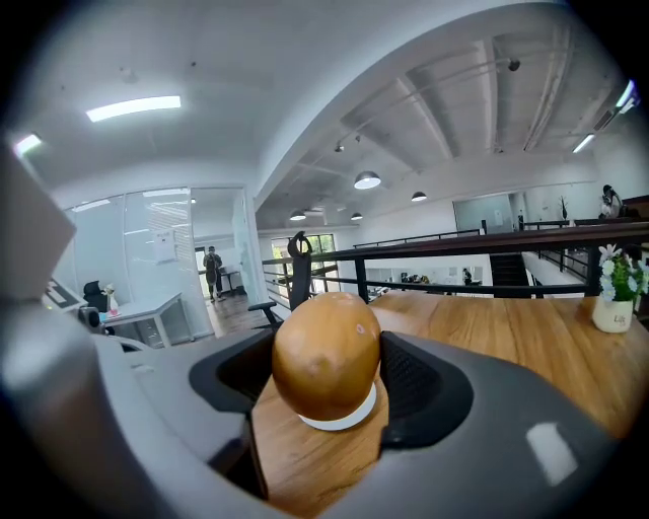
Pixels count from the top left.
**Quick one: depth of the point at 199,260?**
Roughly 3.956 metres from the viewpoint.

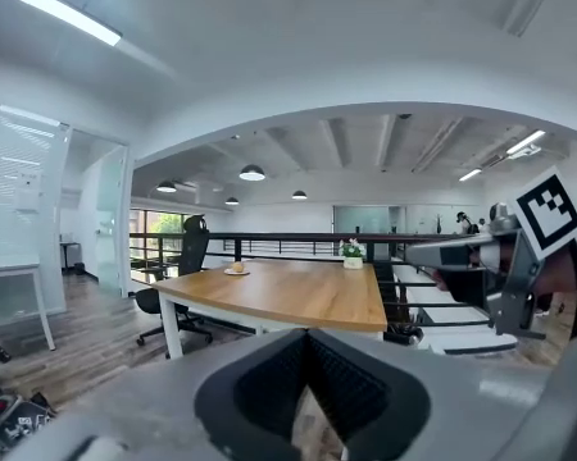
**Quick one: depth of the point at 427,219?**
Roughly 5.662 metres from the viewpoint.

